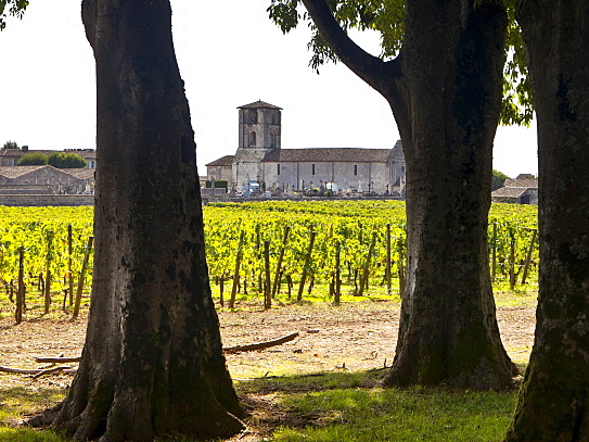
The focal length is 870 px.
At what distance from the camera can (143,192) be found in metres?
7.61

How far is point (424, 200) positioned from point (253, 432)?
3.20 m

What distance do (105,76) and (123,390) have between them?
272 cm

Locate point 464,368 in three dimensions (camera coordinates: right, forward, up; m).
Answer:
(1.80, 9.18, -1.56)

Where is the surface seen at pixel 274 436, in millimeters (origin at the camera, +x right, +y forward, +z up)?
(-151, 7321, -1763)

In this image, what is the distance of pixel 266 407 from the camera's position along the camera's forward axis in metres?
8.62

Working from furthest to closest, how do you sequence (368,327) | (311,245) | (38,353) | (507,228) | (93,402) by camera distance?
(507,228), (311,245), (368,327), (38,353), (93,402)

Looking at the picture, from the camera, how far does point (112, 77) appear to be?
7860 millimetres

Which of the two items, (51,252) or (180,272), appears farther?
(51,252)

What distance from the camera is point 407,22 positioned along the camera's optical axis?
31.6 ft

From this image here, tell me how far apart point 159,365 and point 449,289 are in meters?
3.27

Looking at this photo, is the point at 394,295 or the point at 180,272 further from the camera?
the point at 394,295

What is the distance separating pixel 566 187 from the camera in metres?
5.30

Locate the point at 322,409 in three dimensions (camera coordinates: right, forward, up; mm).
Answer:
(278, 8459, -1803)

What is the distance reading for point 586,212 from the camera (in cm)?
524

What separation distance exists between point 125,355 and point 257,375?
3820mm

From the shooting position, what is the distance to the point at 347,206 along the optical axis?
207ft

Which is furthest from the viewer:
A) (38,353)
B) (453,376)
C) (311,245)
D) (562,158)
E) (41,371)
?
(311,245)

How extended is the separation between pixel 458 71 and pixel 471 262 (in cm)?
207

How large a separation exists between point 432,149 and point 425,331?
1.96 metres

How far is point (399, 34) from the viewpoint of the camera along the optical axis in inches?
537

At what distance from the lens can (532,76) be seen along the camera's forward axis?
5.73m

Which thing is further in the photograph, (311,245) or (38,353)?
(311,245)
